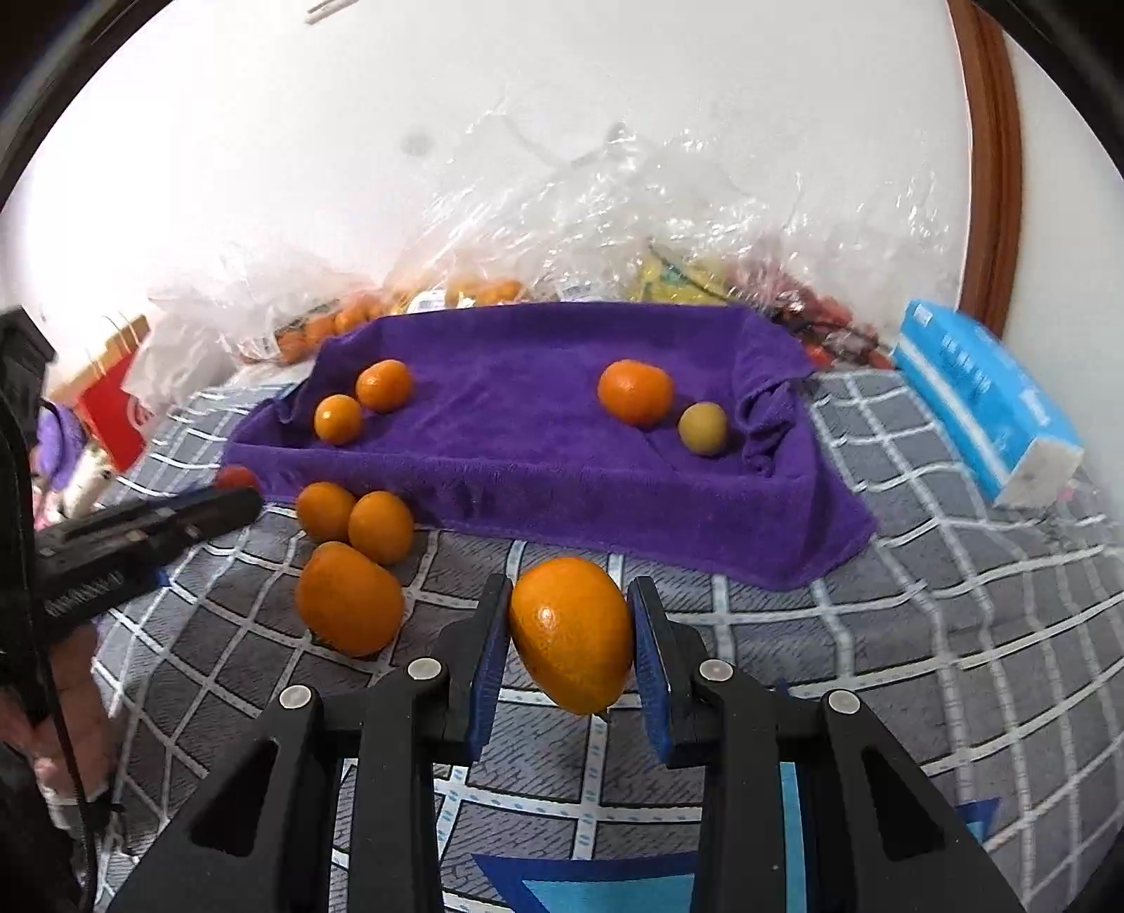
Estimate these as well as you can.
I'd like to know the width of the large orange. Roughly is fine. Write numbers in words.
Three centimetres.
Give the depth of the checkered blanket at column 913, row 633 relative to the camera. Roughly is fine. Write numbers in words.
Eleven centimetres.
